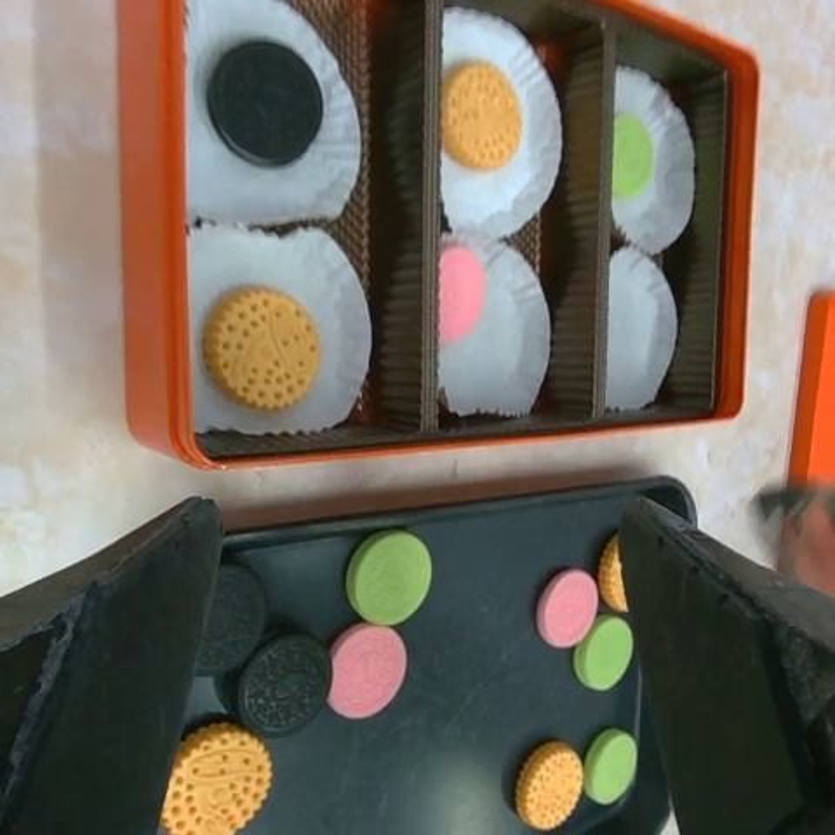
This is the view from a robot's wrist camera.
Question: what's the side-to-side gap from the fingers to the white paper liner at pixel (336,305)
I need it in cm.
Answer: In the left-right direction, the white paper liner at pixel (336,305) is displaced from the claw by 3.4 cm to the left.

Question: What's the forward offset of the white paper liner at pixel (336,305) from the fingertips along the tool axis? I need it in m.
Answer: Measured along the approach axis, the fingertips are short of the white paper liner at pixel (336,305) by 0.160 m.

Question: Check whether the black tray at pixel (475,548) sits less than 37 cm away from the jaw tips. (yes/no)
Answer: Yes

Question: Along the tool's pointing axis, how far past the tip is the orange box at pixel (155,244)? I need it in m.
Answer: The forward offset of the orange box at pixel (155,244) from the gripper's fingertips along the approach axis is 0.118 m.

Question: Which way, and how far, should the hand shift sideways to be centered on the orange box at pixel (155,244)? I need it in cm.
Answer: Lining my fingers up with the orange box at pixel (155,244) takes a sideways move of 8.5 cm to the left.

